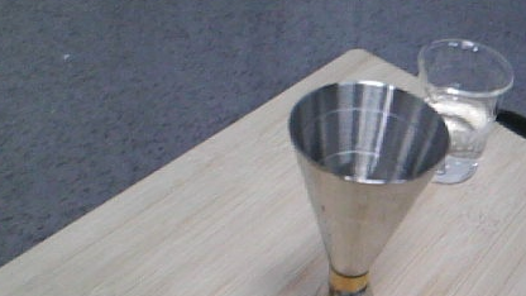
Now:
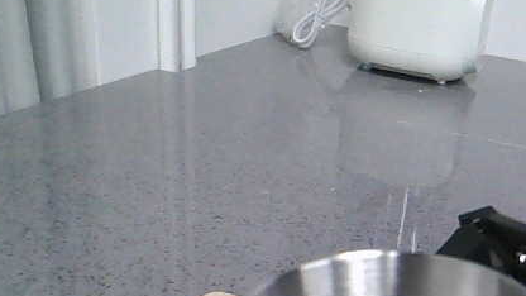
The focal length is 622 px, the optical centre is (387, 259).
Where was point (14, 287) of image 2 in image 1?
[216, 20]
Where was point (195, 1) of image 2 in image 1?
out of view
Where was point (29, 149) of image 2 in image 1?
out of view
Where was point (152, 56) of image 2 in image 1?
out of view
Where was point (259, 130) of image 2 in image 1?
out of view
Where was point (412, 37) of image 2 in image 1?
out of view
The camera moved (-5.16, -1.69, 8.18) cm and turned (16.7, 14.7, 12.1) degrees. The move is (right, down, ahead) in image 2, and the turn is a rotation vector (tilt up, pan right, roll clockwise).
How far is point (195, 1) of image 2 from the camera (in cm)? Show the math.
Match in image 1: out of view, so can't triangulate
Depth: about 82.1 cm
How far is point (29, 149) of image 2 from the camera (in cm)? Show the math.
Match in image 1: out of view, so can't triangulate
Depth: about 52.2 cm
